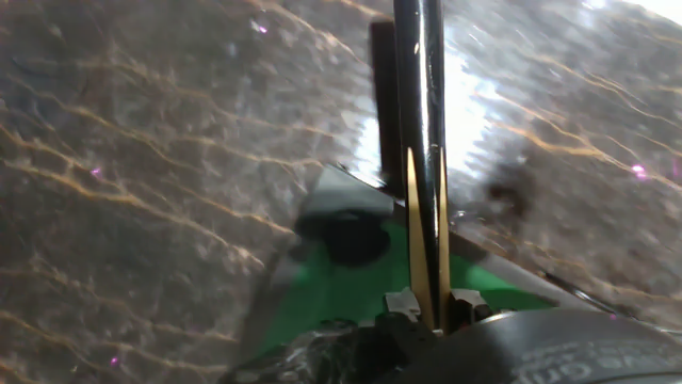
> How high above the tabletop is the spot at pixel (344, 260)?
0.062m
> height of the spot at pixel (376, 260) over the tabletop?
0.059m
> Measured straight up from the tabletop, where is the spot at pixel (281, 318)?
0.074m
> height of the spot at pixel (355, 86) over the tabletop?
0.000m
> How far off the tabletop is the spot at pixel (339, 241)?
0.065m
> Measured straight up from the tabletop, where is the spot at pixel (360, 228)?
0.066m
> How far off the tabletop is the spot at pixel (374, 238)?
0.063m
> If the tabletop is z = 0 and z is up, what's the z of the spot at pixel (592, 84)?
0.000m
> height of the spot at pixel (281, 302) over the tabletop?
0.074m
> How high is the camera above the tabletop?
0.308m
